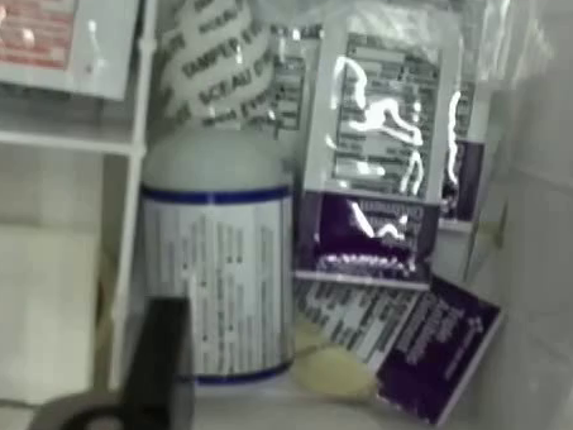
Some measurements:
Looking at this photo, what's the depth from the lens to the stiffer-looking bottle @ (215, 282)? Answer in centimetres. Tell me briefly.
Roughly 20.1 cm from the viewpoint.
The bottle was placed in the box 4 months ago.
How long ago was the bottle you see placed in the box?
4 months ago
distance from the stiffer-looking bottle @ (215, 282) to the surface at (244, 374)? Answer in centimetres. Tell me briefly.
Approximately 2.3 cm.
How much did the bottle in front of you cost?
Can't tell from the photo
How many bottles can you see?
One
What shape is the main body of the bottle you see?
Cylindrical
